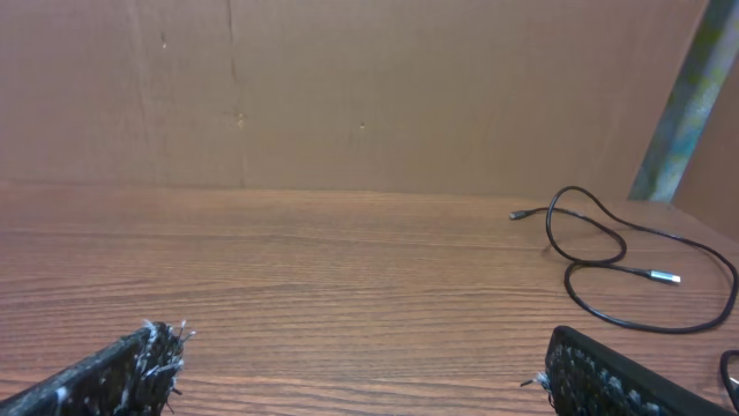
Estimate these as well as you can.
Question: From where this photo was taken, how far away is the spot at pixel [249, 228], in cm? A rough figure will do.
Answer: ~51 cm

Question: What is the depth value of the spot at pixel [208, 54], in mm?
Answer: ~551 mm

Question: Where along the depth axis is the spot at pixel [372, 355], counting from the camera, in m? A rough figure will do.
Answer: ~0.32 m

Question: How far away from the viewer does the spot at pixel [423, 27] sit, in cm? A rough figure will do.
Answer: ~54 cm

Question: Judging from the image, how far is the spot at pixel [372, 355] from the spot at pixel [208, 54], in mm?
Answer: ~483 mm

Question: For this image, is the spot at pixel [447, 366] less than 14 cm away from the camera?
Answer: no

